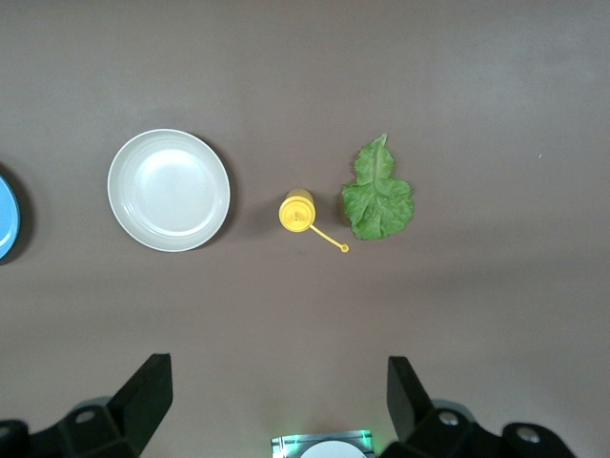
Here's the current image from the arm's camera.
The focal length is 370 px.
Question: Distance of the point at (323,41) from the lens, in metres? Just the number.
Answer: 0.571

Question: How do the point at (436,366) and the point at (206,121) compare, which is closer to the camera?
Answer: point at (206,121)

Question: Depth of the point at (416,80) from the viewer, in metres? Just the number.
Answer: 0.583

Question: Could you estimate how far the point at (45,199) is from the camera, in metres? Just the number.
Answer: 0.621

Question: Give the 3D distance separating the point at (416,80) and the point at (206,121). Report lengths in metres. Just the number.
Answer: 0.343

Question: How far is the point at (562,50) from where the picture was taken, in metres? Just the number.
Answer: 0.573

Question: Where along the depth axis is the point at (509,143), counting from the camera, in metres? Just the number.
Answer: 0.602

